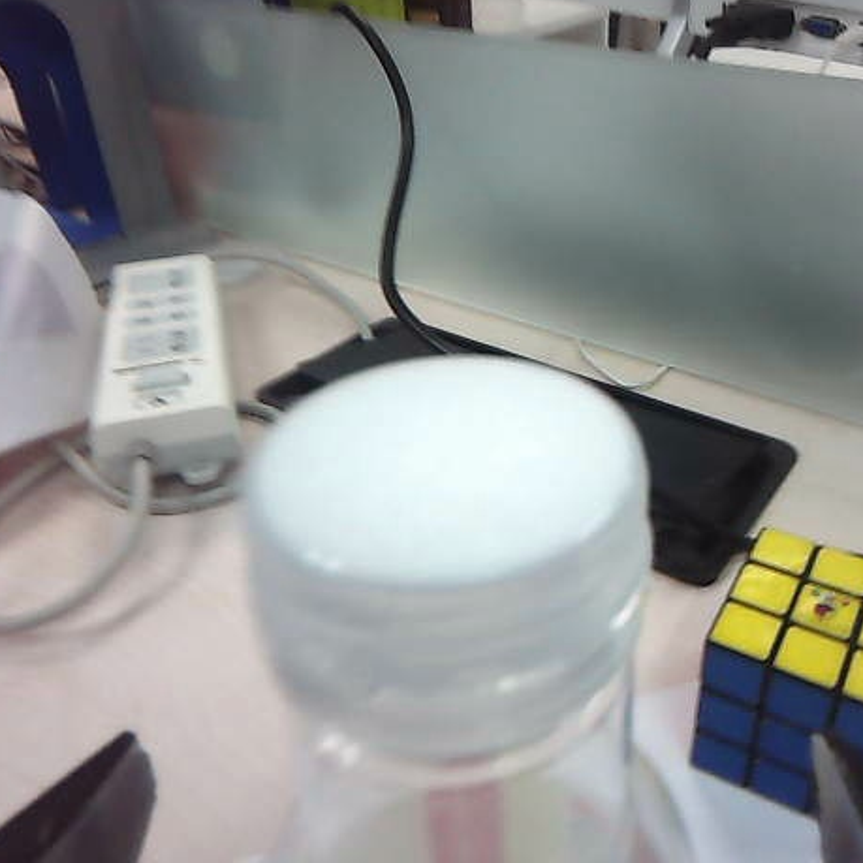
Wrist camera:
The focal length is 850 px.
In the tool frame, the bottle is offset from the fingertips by 0.0 inches left, 1.4 inches up and 0.1 inches back.
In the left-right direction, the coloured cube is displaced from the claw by 3.2 inches right.
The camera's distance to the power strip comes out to 14.8 inches.
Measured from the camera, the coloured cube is 9.7 inches away.
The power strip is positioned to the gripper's left.
